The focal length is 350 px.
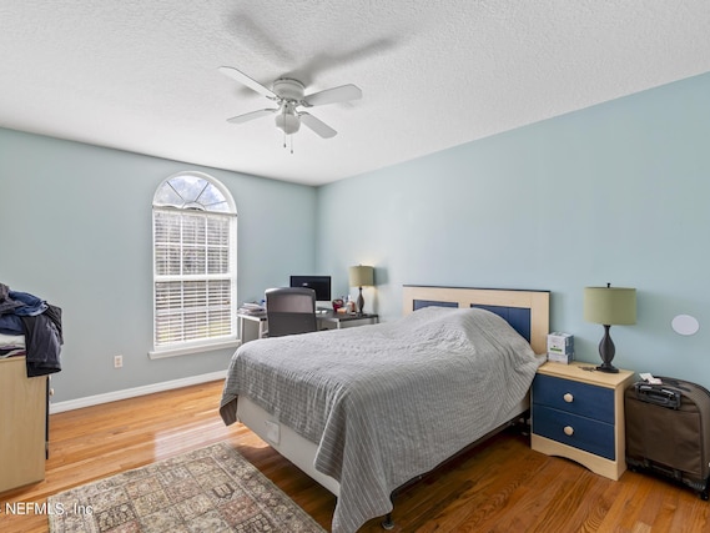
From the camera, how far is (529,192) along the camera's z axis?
300 centimetres

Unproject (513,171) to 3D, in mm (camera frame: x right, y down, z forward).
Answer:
(1397, -835, 3092)

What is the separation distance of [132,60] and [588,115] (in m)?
3.13

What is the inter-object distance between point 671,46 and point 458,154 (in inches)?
67.8

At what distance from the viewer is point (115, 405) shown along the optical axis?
3.41m

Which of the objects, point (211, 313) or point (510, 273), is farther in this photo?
point (211, 313)

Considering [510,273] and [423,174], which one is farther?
[423,174]

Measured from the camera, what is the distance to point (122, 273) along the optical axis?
3600 mm

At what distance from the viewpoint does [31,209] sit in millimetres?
3119

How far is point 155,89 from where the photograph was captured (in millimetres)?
2358

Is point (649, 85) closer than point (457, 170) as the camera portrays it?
Yes

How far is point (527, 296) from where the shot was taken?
2.93 metres

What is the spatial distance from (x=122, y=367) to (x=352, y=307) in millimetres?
2528

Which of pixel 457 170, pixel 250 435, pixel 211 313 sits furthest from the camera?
pixel 211 313

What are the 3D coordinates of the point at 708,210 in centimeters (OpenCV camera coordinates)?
(219, -35, 218)

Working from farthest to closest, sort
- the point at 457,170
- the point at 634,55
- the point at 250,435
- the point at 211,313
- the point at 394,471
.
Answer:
1. the point at 211,313
2. the point at 457,170
3. the point at 250,435
4. the point at 634,55
5. the point at 394,471

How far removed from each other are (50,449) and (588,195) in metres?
4.42

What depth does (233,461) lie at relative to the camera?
2.38 metres

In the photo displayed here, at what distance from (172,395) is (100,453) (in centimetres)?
119

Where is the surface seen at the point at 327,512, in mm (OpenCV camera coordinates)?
(-148, 1327, 1891)

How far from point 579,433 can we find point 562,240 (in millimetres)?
1407

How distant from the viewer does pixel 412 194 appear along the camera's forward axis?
3.93 m

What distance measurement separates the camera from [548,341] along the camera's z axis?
2703 millimetres
